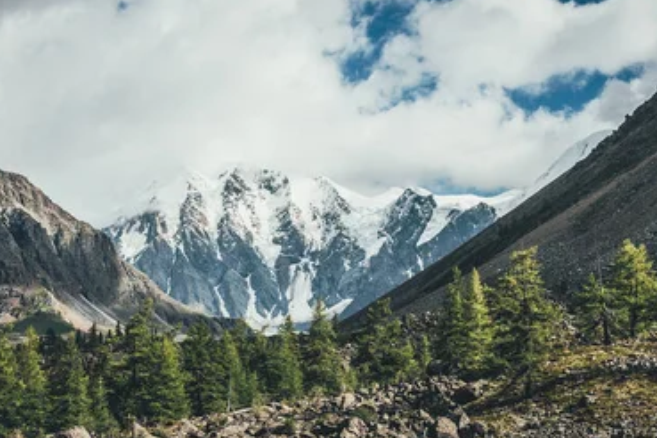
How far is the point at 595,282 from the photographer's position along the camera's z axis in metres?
60.6

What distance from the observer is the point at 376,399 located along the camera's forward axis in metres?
55.7

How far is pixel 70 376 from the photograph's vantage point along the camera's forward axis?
6692 cm

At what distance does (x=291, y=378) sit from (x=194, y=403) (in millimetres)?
11921

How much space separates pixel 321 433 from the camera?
4427 centimetres

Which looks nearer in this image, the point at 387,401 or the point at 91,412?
the point at 387,401

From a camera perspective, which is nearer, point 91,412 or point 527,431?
point 527,431

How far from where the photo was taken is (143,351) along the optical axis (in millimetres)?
68591

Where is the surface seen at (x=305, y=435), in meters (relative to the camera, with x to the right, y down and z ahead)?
(-1.57, 14.68, 43.62)

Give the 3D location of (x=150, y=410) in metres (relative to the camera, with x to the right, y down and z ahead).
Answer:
(-17.93, 19.30, 64.86)

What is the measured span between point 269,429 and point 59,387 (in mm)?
35537

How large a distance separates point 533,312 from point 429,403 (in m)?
10.9

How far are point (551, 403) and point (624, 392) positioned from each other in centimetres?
480

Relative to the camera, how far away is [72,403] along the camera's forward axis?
6480cm

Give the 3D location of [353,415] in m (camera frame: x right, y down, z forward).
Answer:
(1.88, 14.85, 48.61)

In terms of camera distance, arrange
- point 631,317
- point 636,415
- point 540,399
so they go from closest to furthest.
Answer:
point 636,415, point 540,399, point 631,317

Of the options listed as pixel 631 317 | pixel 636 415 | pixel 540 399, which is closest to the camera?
pixel 636 415

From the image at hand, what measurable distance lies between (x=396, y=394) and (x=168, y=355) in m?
24.6

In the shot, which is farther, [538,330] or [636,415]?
[538,330]

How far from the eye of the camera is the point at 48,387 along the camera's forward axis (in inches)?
2780

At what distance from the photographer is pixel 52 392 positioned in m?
70.7

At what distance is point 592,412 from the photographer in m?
41.8

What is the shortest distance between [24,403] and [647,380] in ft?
185
